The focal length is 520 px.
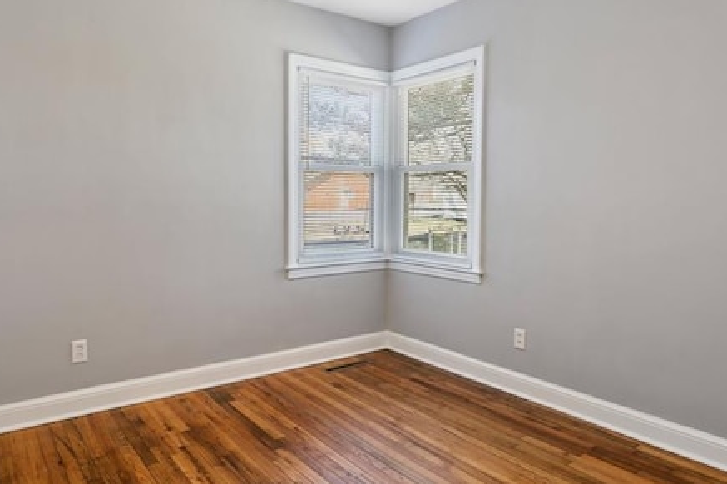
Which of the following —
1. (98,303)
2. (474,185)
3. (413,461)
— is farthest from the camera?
(474,185)

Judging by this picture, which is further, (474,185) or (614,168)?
(474,185)

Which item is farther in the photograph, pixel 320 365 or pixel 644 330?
pixel 320 365

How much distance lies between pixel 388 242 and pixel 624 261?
1888 millimetres

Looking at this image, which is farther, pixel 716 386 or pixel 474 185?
pixel 474 185

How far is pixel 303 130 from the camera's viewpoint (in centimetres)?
372

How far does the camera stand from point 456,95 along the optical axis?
3.70 metres

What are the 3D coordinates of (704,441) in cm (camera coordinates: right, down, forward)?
(160, 94, 252)

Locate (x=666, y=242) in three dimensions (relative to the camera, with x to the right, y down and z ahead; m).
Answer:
(1.50, 0.00, 2.63)

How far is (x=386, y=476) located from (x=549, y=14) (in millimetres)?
2683

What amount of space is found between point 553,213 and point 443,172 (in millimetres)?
953

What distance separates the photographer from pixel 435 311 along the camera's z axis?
386 cm

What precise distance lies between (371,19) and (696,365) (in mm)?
3097

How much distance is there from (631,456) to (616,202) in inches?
50.0

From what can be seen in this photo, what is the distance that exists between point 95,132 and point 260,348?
68.5 inches

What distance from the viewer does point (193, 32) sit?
317cm

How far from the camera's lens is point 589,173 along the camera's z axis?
2.93 metres

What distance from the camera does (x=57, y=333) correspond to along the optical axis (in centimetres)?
282

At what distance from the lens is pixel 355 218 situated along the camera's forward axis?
4129mm

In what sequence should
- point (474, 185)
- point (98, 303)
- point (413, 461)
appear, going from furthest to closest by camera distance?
1. point (474, 185)
2. point (98, 303)
3. point (413, 461)

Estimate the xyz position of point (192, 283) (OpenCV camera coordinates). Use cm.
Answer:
(-109, 26, 327)

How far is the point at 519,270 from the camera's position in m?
3.30

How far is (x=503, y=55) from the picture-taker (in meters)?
3.32
